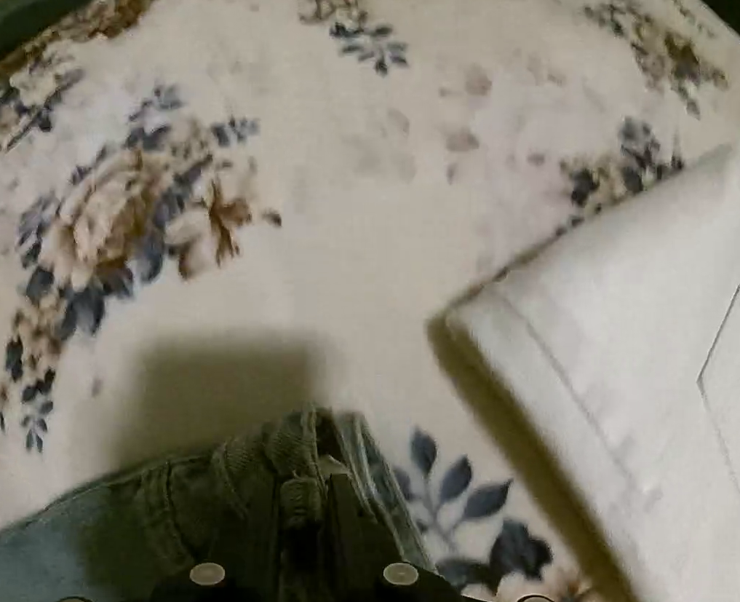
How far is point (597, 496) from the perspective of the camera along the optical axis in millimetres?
126

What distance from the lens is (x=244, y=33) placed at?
1.082ft

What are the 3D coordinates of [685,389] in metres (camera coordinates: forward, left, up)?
(0.137, -0.121, -0.027)

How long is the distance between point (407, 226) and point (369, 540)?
16.1cm

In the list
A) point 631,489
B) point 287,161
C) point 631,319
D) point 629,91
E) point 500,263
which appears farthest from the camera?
point 629,91

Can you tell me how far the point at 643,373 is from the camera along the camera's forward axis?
0.141 m

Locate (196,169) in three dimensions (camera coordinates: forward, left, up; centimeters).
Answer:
(24.5, 9.9, 8.1)

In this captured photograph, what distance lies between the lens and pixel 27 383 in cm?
18.5

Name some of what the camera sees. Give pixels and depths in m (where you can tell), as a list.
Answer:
- dark green cushion (29, 14)
- pants (297, 458)
- folded white garment (691, 401)
- bedspread (305, 167): 0.241 m

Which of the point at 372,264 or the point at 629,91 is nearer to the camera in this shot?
the point at 372,264

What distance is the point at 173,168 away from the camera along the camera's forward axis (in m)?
0.248

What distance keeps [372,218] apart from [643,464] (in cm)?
16.3

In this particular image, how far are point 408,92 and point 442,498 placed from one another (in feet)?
0.795

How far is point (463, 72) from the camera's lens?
0.290 m

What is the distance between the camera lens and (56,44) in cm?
39.4

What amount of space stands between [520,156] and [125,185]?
23.9 cm

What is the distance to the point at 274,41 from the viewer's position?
1.040ft

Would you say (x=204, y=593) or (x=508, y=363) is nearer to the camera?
(x=204, y=593)
